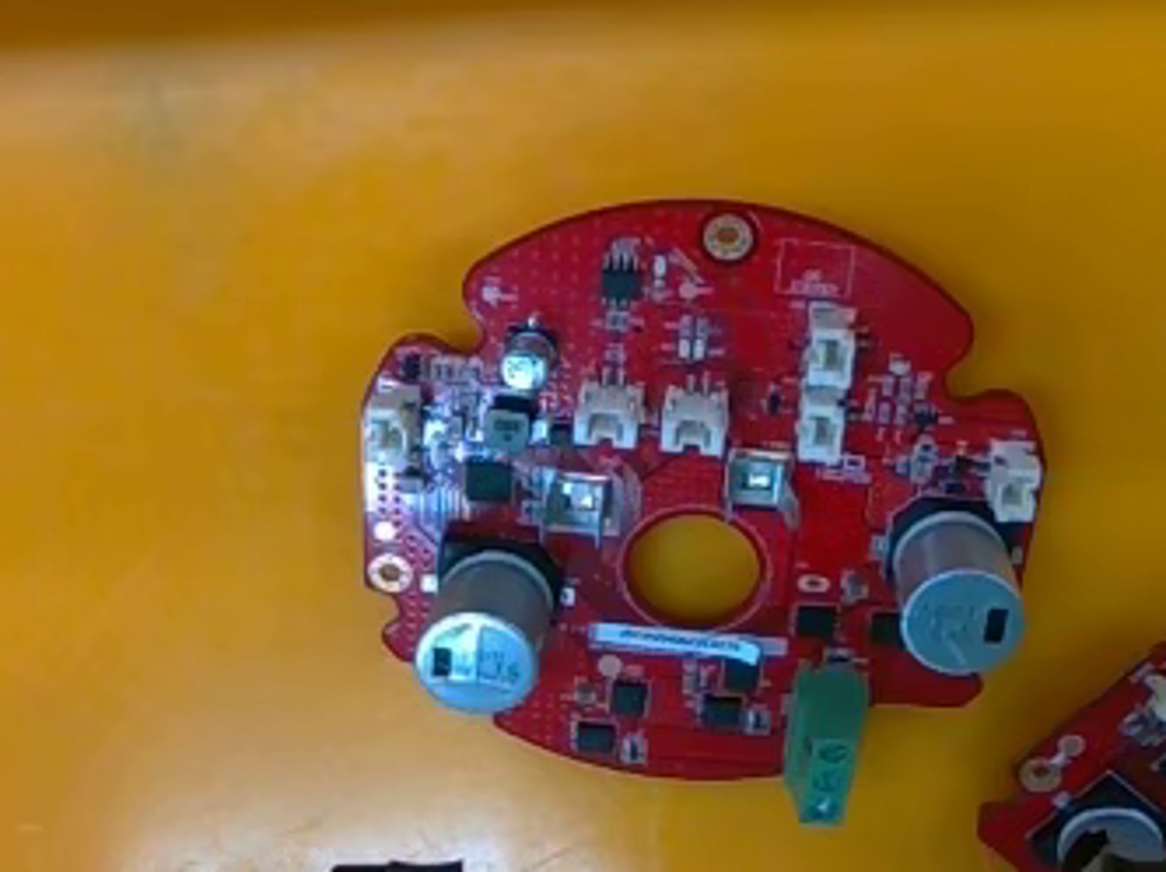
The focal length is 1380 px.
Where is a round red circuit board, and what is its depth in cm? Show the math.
Location: (635, 323)
Edges: (365, 488), (1038, 488)
Size in the image = 1038 - 365 = 673 px
Actual size ≈ 9.2 cm
Depth = focal length · actual size / size in the image = 1380 · 9.2 / 673 = 18.9 cm
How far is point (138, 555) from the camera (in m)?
0.197
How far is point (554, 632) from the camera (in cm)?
19.6
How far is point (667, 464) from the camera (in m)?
0.186
